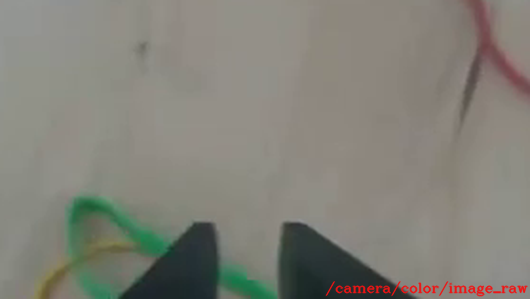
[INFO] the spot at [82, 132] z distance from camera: 16.4 cm
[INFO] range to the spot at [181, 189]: 15.8 cm
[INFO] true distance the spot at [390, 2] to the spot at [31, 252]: 11.6 cm
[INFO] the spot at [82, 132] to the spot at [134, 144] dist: 1.5 cm
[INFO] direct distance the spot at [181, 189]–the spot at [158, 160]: 1.0 cm
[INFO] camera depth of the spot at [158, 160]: 16.1 cm
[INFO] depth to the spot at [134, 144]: 16.3 cm
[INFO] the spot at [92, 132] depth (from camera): 16.4 cm
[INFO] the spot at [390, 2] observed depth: 17.3 cm
